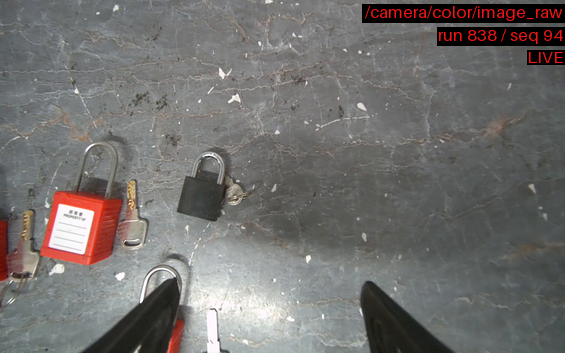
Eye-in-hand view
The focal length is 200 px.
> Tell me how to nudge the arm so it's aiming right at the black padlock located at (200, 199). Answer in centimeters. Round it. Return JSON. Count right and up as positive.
{"right_cm": -5, "up_cm": 0}
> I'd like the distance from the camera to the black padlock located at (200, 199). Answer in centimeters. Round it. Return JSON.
{"estimate_cm": 16}
